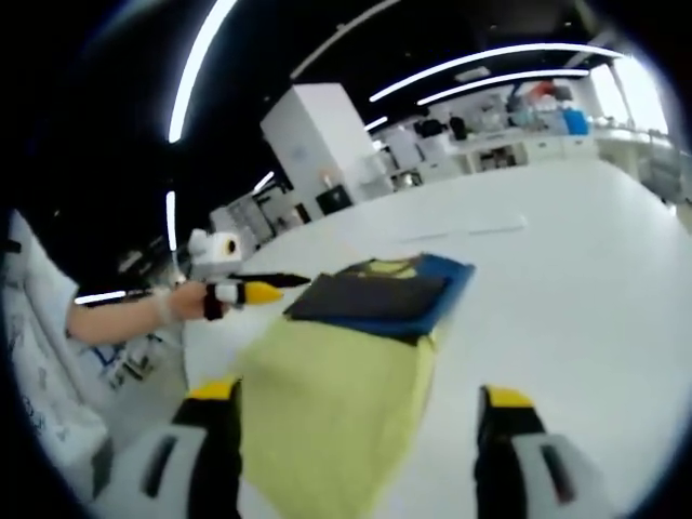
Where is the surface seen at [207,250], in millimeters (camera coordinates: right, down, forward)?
(-222, -45, 283)

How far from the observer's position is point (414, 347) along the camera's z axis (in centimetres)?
24.4

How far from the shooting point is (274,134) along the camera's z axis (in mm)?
2760

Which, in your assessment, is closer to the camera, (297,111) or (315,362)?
(315,362)

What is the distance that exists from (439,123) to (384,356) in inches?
183.93

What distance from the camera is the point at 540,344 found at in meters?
0.16

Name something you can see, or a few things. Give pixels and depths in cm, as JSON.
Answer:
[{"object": "T-shirt", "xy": [357, 357], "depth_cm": 27.6}, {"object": "strip", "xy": [467, 229], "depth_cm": 43.0}]

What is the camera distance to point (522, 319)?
0.652 ft

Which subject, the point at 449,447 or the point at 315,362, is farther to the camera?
the point at 315,362

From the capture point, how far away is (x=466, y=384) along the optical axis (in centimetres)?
17.8

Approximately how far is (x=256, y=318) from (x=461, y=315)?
1.630ft

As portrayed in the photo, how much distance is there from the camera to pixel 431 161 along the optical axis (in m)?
2.03

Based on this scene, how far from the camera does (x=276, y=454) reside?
188 millimetres

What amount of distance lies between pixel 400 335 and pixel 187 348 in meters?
0.79

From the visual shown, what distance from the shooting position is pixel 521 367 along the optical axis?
0.16m

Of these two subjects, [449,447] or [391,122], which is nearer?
[449,447]

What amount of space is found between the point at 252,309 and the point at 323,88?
11.206 feet

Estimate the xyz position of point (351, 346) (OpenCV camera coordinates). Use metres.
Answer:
(-0.006, 0.089, 0.298)
